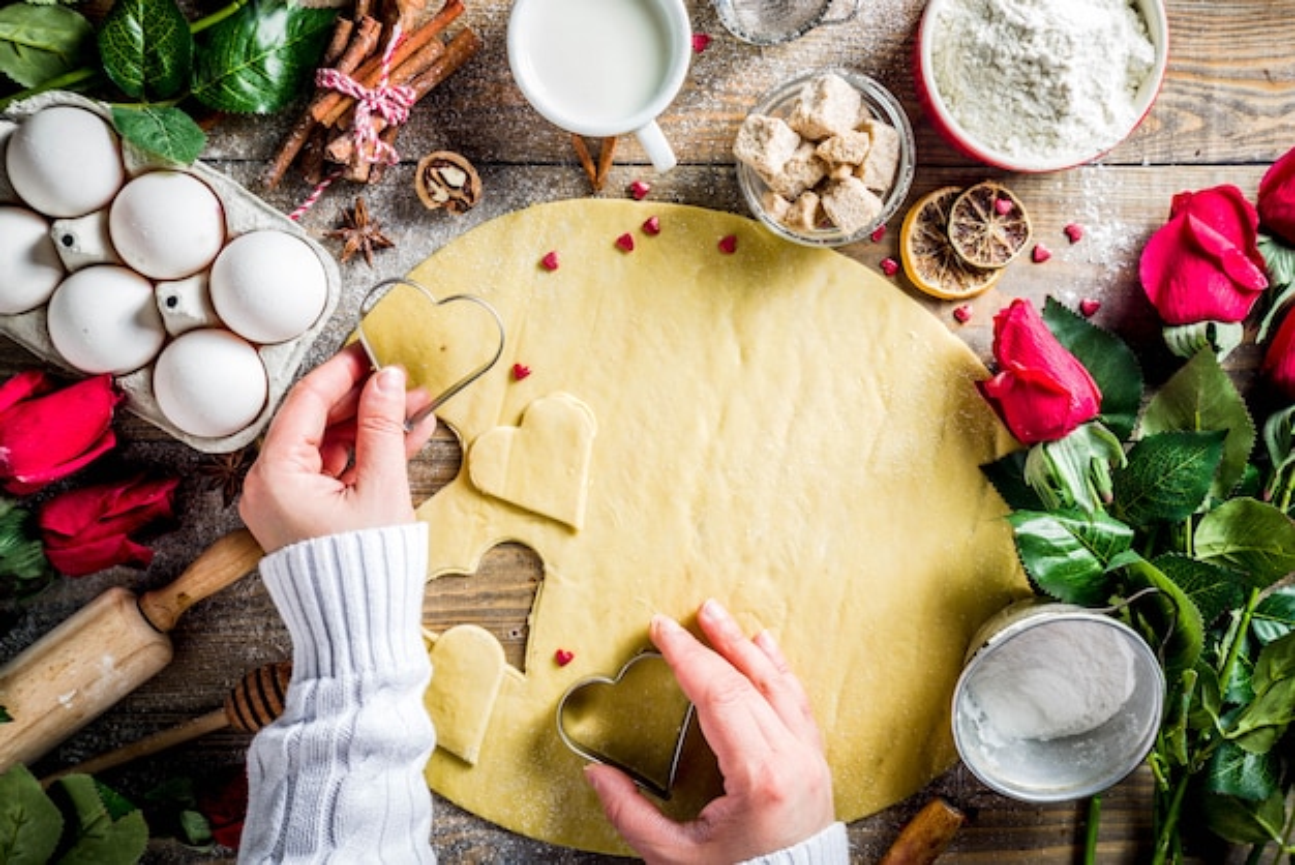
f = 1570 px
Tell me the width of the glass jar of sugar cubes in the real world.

Approx. 85 millimeters

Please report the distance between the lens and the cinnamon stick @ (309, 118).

Approx. 750 millimeters

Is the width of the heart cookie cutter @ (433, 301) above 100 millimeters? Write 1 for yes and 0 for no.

0

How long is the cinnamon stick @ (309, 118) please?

Approx. 94 millimeters

